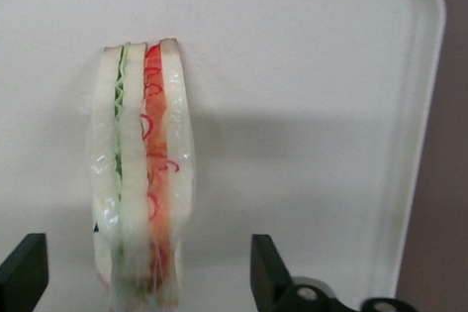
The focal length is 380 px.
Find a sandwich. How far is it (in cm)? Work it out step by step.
Location: (140, 175)
Endpoints: (91, 192), (193, 187)
Apparent span = √((193 - 91)² + (192 - 187)²) = 102 px
Physical span ≈ 4.7 cm
Depth = focal length · physical span / apparent span = 380 · 4.7 / 102 = 17.5 cm
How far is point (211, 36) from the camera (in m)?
0.239
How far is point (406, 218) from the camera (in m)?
0.267
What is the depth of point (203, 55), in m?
0.241
